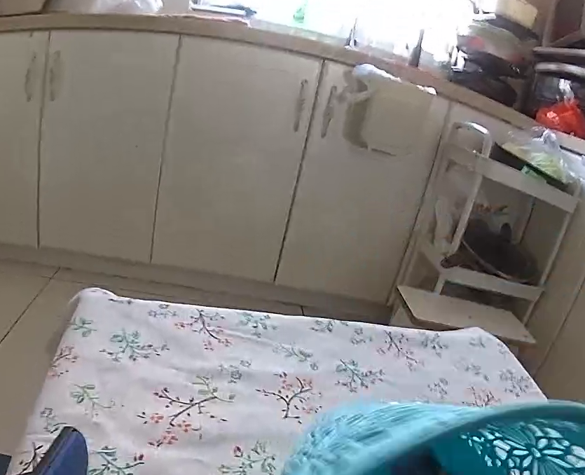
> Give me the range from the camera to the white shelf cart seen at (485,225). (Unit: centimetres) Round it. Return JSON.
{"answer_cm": 118}
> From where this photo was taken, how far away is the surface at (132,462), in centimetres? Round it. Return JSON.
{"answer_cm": 23}
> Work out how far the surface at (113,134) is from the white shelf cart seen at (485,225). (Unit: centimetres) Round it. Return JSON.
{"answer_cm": 107}
